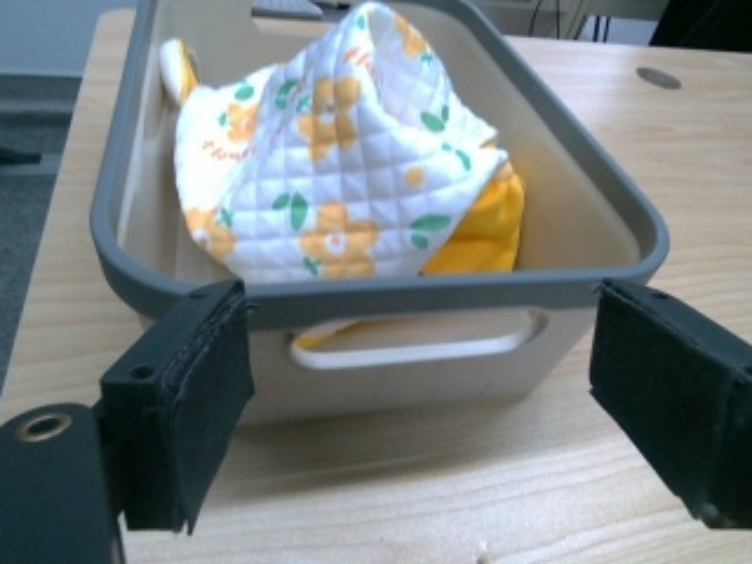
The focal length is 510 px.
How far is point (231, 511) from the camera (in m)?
0.18
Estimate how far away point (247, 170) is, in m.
0.20
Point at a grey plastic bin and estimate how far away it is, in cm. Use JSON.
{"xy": [433, 353], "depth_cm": 17.7}
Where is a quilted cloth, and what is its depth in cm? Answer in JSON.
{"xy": [339, 158], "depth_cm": 18.6}
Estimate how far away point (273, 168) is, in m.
0.19
